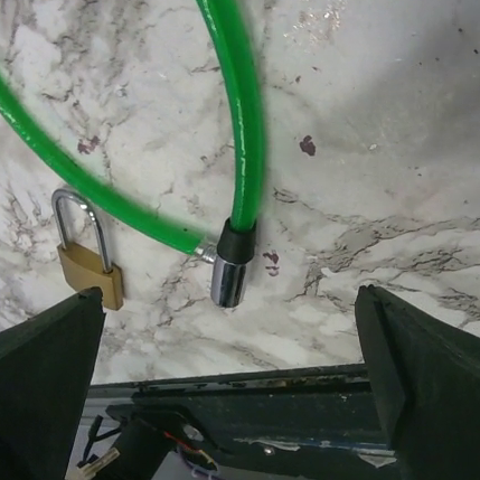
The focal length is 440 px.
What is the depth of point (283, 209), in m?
0.227
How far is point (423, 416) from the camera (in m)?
0.102
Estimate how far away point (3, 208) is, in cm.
37.7
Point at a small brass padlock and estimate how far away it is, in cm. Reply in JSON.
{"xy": [86, 269], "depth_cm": 34.0}
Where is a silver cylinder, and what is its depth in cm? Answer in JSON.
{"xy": [228, 274], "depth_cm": 24.8}
